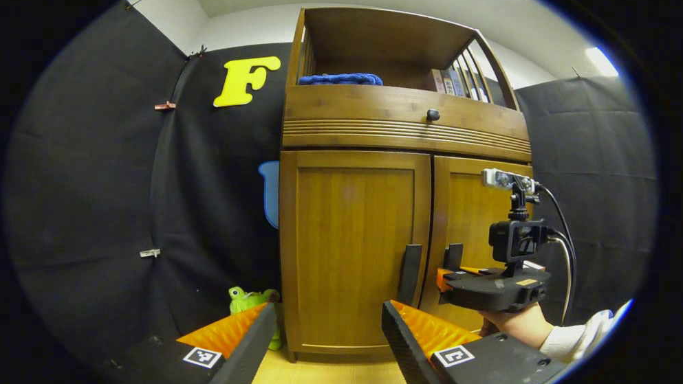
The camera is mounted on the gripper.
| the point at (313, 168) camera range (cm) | 39.4 |
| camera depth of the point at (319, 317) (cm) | 39.8 |
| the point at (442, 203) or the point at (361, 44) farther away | point at (361, 44) |
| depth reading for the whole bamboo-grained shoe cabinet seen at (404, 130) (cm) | 39.4 |
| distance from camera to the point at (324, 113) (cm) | 39.8 |
